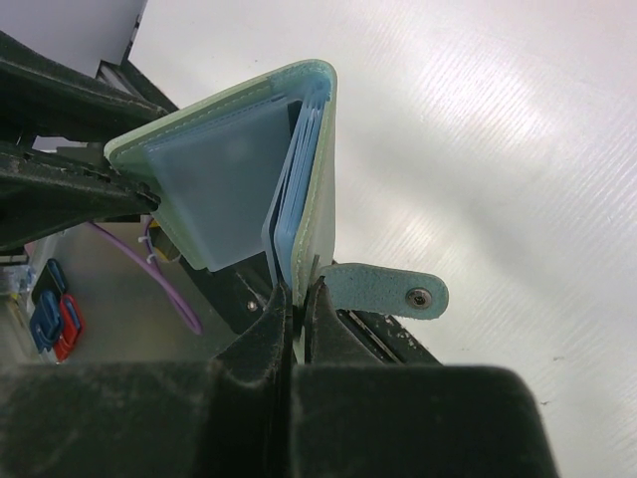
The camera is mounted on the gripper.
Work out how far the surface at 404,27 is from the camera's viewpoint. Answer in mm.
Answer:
336 millimetres
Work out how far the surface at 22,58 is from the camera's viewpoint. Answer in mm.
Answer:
118 millimetres
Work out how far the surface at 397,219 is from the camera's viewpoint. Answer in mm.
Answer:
347 millimetres
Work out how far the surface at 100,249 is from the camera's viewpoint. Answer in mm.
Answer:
636 millimetres
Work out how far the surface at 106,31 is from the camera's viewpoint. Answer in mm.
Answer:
591 millimetres
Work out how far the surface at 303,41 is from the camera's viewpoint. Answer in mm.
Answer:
397 millimetres
